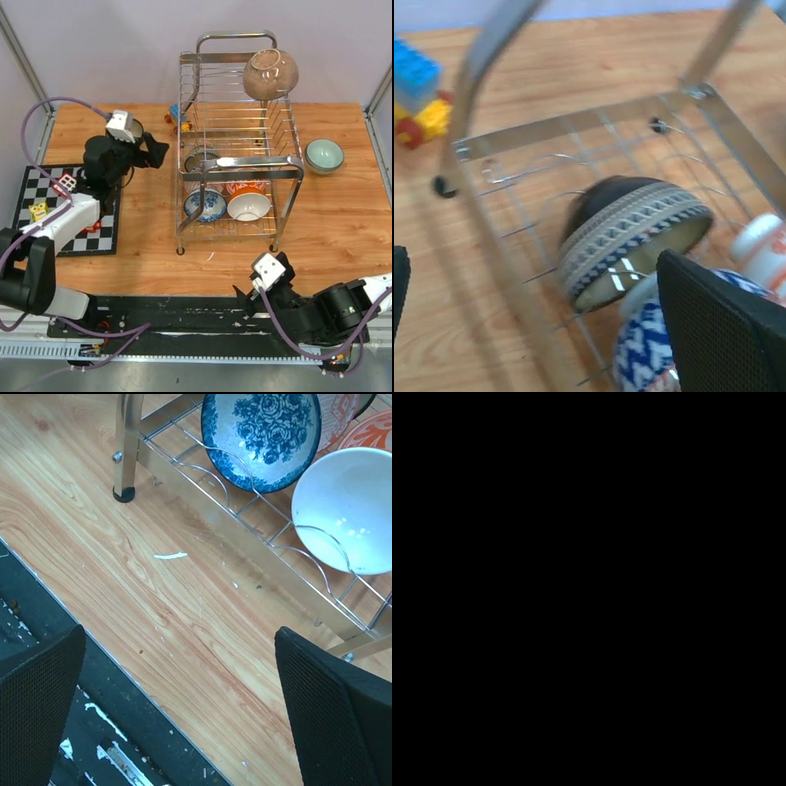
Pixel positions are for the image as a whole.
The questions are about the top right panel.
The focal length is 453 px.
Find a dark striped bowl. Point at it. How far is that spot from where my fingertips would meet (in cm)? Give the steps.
Where the fingertips would meet: at (531, 257), depth ≈ 14.9 cm
Dark striped bowl: at (631, 233), depth ≈ 25.7 cm
Ahead = object depth - fingertip depth = 25.7 - 14.9 = 10.8 cm
Right of the fingertips ≈ 5.6 cm
Down from the fingertips ≈ 0.0 cm
Straight-line distance = √(ahead² + right² + down²) = √(10.8² + 5.6² + 0.0²) = 12.2 cm
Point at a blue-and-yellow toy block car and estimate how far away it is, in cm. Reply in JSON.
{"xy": [394, 87], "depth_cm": 37.7}
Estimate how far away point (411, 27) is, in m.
0.485
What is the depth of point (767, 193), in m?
0.424
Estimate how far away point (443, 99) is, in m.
0.414
